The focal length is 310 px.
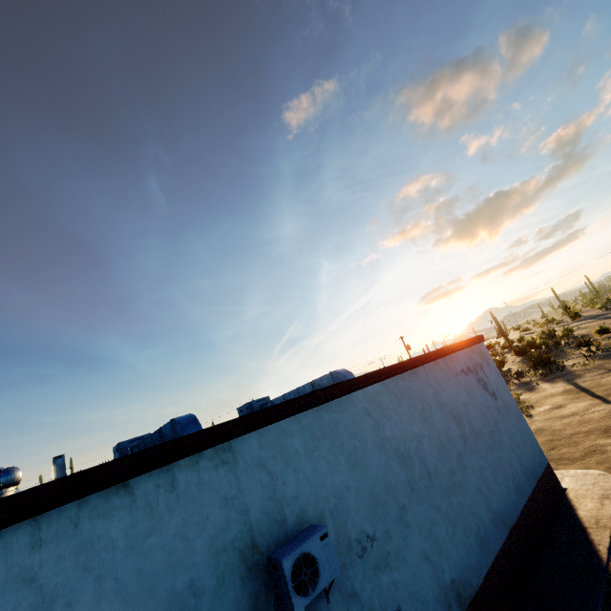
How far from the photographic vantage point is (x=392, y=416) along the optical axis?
6406mm

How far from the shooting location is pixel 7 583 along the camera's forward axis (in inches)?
105

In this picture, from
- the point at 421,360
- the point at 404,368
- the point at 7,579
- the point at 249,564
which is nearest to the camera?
the point at 7,579

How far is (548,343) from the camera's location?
41562 mm

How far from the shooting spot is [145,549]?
328cm

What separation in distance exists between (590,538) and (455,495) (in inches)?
141

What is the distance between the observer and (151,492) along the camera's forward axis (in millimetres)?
3531

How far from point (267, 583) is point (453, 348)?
751cm

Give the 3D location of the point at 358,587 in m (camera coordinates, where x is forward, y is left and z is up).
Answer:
(4.40, -0.76, -4.07)

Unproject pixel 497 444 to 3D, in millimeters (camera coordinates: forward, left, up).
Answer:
(8273, -5210, -3762)

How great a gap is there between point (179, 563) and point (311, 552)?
1569 mm

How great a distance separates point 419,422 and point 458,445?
1.38 m

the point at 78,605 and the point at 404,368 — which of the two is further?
the point at 404,368

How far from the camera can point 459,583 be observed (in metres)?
5.46

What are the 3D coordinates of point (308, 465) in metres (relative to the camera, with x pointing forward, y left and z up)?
(4.81, -0.05, -2.52)

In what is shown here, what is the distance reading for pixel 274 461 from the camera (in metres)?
4.52

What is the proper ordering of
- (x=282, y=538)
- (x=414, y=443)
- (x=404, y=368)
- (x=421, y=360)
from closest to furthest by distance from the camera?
(x=282, y=538), (x=414, y=443), (x=404, y=368), (x=421, y=360)

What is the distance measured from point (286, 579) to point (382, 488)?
2459 mm

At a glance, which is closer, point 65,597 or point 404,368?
point 65,597

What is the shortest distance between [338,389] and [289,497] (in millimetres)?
1999

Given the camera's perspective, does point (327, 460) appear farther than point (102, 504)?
Yes

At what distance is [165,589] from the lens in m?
3.23

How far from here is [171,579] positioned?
3.30 meters
